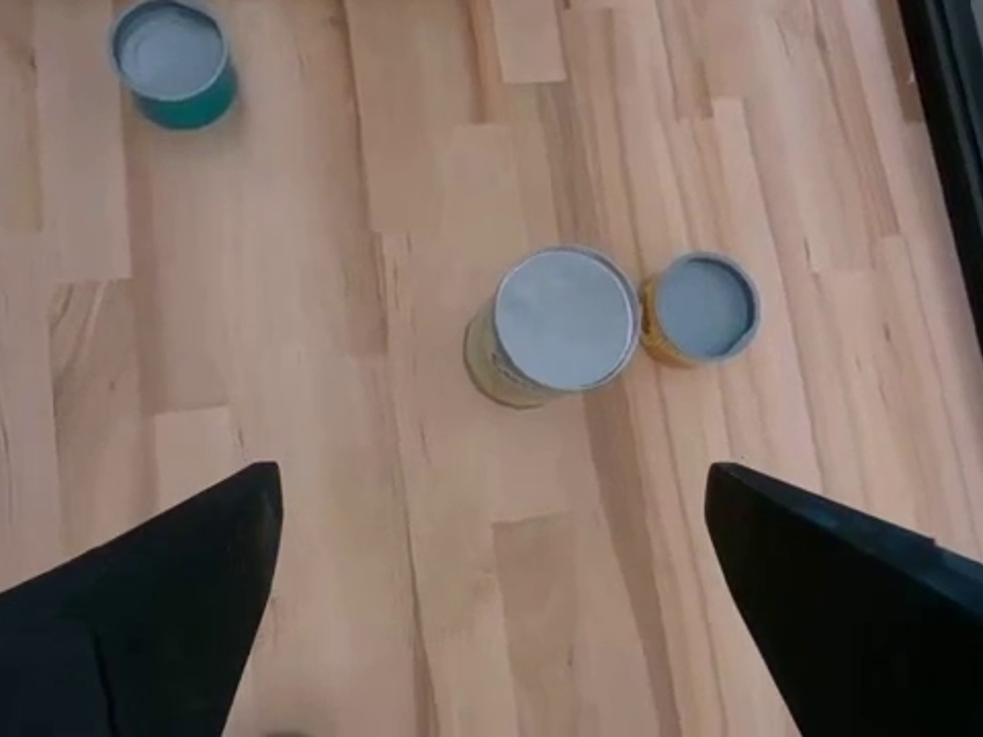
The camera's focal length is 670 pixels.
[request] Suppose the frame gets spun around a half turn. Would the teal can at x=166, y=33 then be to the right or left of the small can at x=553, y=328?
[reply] right
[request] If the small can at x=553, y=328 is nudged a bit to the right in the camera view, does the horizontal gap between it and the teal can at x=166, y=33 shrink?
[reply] no
